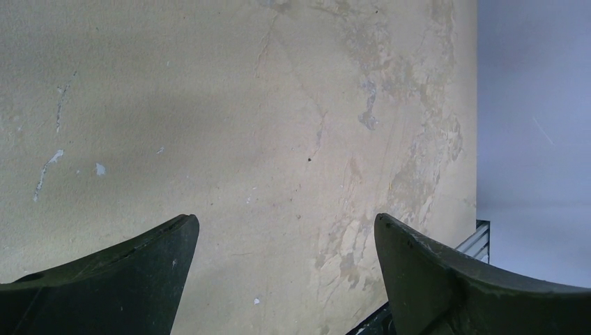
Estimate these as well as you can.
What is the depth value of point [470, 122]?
56.0 cm.
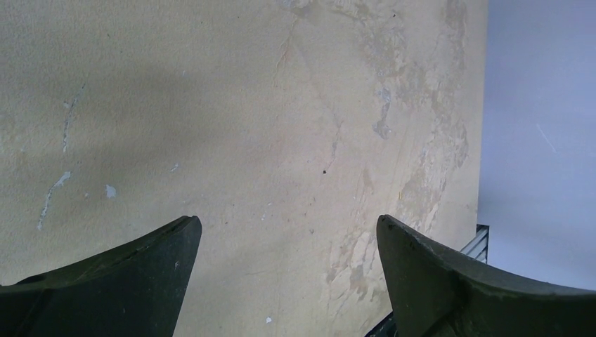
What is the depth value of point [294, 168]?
25.7 cm.
